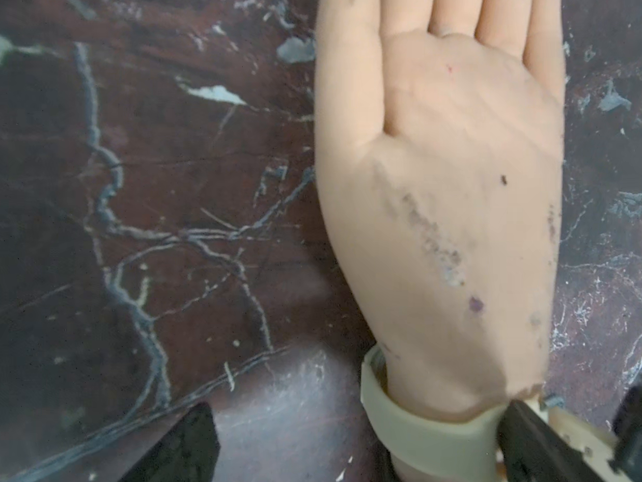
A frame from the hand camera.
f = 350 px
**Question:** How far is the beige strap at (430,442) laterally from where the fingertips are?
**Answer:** Right by 2.0 cm

